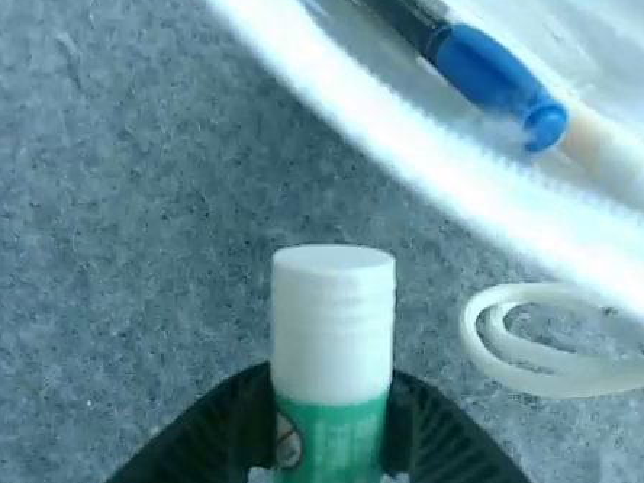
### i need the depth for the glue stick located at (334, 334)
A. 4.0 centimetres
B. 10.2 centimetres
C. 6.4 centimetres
B

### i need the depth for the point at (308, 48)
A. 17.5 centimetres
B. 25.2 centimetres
B

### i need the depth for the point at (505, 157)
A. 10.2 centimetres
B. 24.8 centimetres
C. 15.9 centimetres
B

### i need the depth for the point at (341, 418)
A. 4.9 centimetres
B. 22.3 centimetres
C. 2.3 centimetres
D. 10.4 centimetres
D

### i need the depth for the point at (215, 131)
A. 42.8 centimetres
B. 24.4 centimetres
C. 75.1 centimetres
B

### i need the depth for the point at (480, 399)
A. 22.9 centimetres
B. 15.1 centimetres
A

